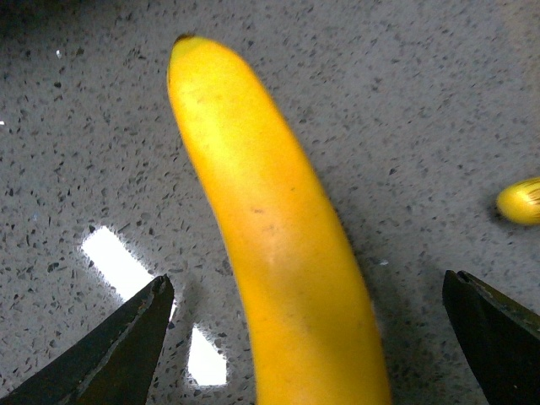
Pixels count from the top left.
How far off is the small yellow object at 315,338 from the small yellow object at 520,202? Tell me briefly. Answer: About 87 mm apart.
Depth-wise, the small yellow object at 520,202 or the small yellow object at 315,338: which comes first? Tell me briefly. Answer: I'd say the small yellow object at 315,338.
